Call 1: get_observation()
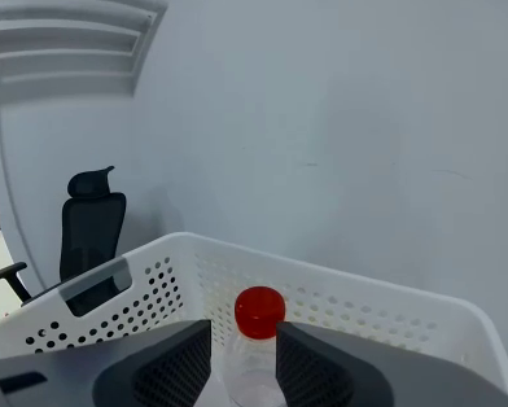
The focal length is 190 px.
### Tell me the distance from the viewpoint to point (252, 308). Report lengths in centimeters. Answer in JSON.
{"value_cm": 11.1}

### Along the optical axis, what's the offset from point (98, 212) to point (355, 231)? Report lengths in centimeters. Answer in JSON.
{"value_cm": -23.1}

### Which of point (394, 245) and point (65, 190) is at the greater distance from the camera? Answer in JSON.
{"value": "point (65, 190)"}

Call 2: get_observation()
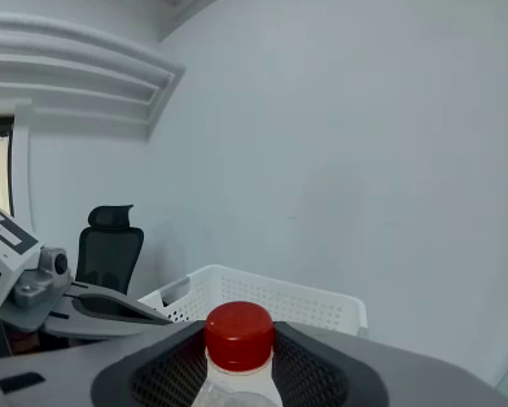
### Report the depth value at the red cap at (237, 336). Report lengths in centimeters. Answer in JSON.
{"value_cm": 7.9}

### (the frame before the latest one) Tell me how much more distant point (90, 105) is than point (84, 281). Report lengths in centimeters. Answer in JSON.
{"value_cm": 86.2}

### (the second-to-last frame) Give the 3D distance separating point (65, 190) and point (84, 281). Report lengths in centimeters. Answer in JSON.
{"value_cm": 132.4}

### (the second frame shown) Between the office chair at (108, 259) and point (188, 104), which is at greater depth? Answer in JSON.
{"value": "point (188, 104)"}

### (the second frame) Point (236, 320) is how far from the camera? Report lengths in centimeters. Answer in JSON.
{"value_cm": 8.7}

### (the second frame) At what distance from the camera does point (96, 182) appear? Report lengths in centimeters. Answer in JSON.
{"value_cm": 121.8}

